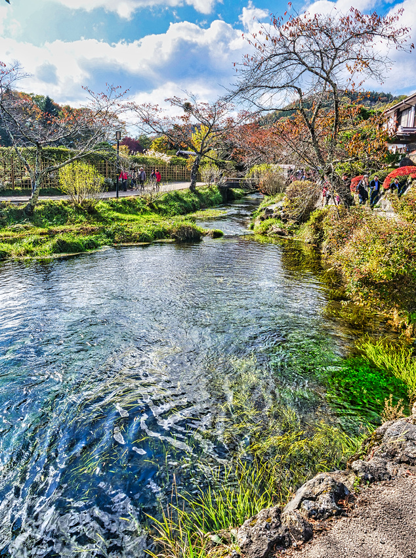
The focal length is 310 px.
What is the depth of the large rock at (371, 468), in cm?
258.4
